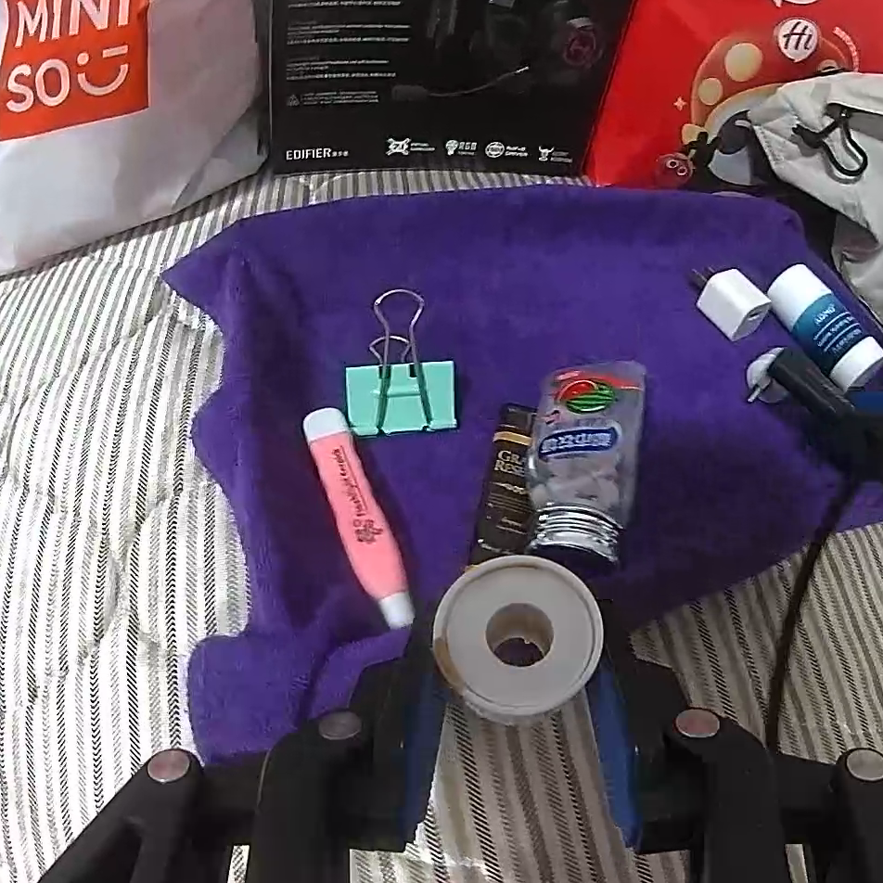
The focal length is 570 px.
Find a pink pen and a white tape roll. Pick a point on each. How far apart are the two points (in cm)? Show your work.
Pink pen: at (366, 537), depth ~ 17.9 cm
White tape roll: at (516, 607), depth ~ 10.3 cm
Gap in the image plane ~ 4.8 cm
Depth gap = 17.9 - 10.3 = 7.6 cm
Straight-line distance = sqrt(gap in the image plane**2 + depth gap**2) = sqrt(4.8**2 + 7.6**2) = 9.0 cm
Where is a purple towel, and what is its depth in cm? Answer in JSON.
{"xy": [531, 281], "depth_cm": 28.0}
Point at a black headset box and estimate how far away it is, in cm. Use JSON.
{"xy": [454, 5], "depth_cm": 23.8}
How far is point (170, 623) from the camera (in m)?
0.166
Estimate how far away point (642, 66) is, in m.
0.285
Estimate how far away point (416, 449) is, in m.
0.214
